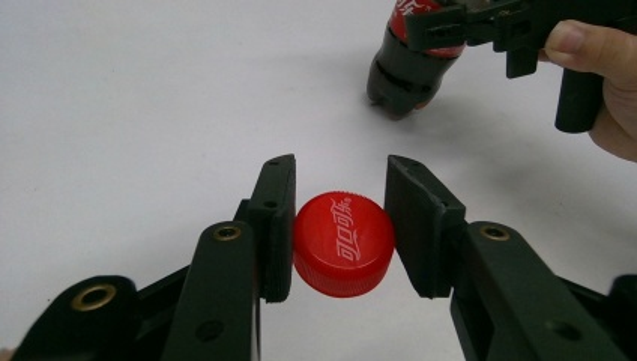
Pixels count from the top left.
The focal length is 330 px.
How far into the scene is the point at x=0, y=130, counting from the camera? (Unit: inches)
8.0 in

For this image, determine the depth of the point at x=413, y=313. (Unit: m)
0.209 m

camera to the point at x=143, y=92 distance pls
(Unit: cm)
24.6 cm

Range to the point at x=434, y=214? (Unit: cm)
8.0 cm

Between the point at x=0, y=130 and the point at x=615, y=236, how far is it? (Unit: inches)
19.0 in

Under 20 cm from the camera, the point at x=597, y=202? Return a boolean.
false

